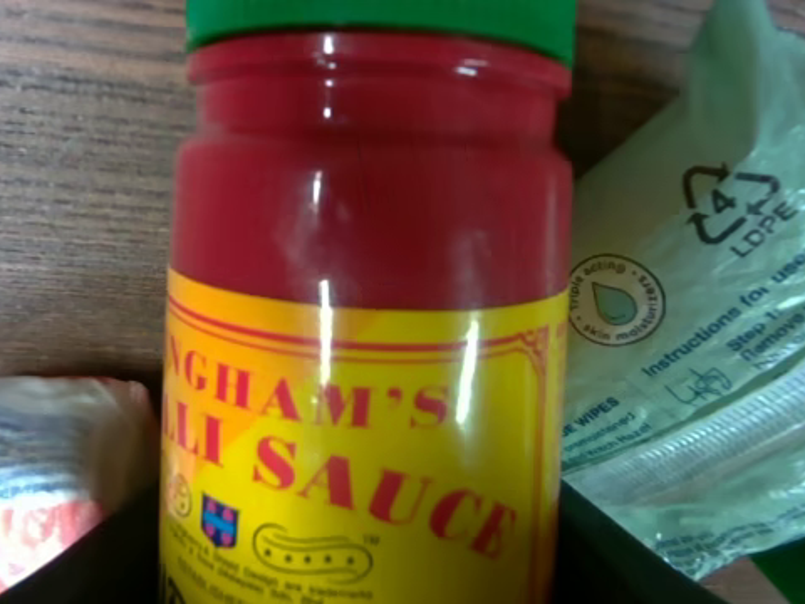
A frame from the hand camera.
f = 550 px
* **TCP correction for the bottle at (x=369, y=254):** right 0.2 centimeters, then up 5.3 centimeters
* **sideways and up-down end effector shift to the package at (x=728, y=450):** right 6.0 centimeters, then up 1.3 centimeters
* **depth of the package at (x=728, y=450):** 8.6 centimeters
